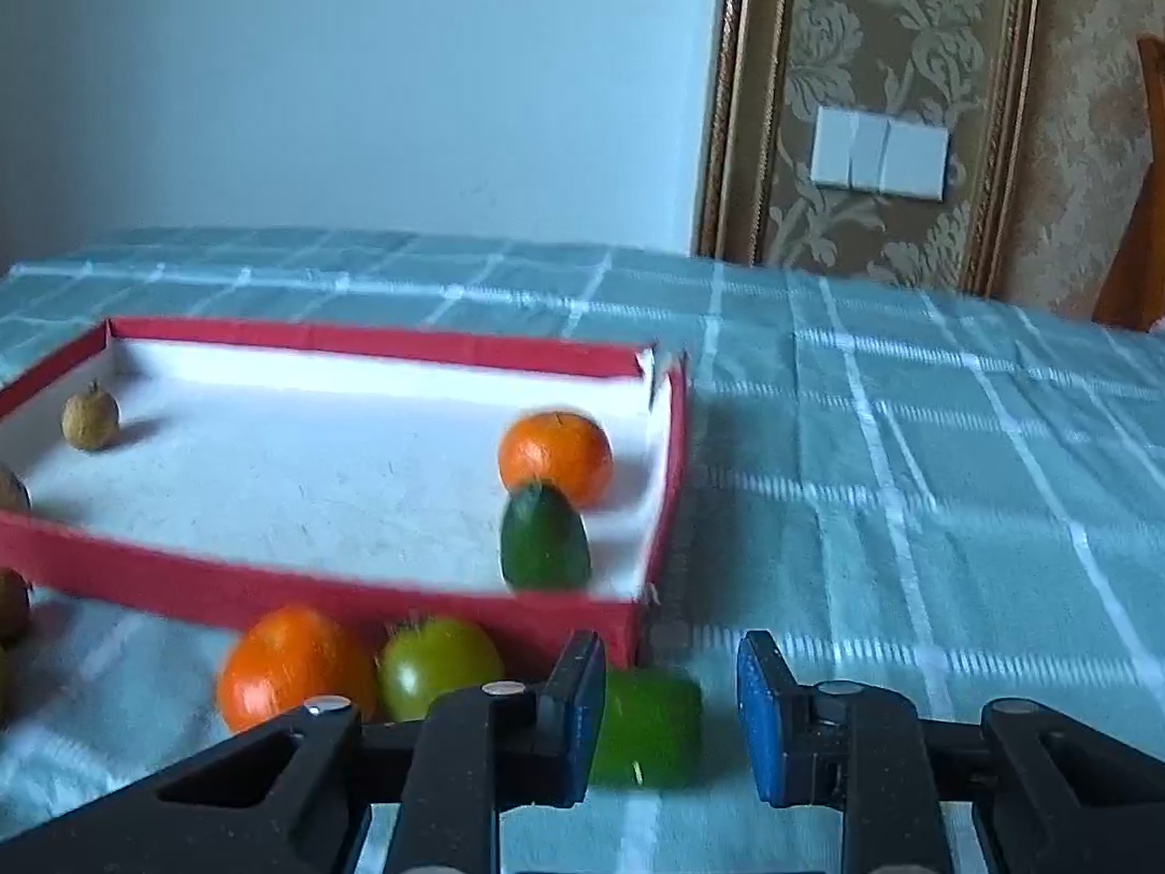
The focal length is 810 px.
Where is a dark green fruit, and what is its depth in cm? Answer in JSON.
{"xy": [544, 539], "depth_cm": 25.6}
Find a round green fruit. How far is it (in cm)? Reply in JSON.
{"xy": [440, 664], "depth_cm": 19.4}
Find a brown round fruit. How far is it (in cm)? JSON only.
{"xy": [88, 421], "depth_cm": 29.9}
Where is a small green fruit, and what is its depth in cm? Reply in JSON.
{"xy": [652, 727], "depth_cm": 19.6}
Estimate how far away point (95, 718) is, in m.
0.186
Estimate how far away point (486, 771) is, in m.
0.075
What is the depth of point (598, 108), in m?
0.882
